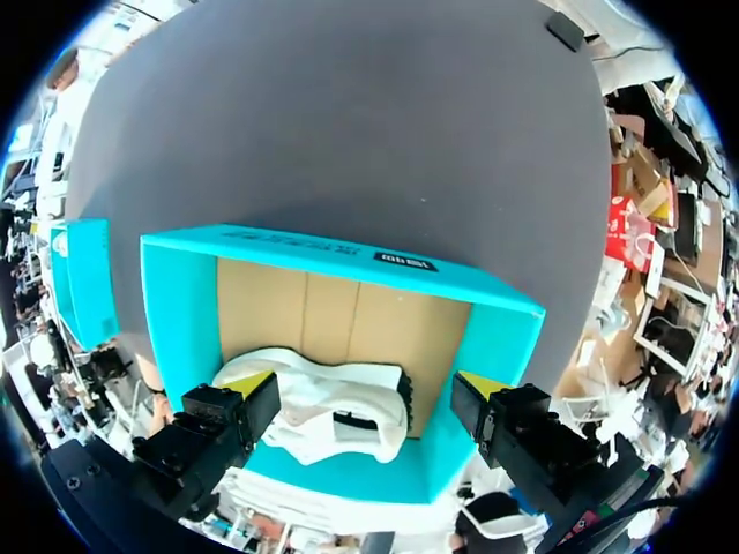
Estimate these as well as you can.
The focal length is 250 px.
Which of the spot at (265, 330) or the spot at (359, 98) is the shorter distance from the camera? spot at (359, 98)
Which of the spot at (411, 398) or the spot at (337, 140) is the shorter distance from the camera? spot at (337, 140)
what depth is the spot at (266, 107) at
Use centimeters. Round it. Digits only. 25
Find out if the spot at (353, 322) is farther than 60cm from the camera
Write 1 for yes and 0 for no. 0
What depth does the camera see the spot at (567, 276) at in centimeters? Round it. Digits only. 27
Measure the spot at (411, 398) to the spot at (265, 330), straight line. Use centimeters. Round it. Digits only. 23
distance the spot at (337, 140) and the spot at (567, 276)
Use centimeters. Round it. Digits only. 37
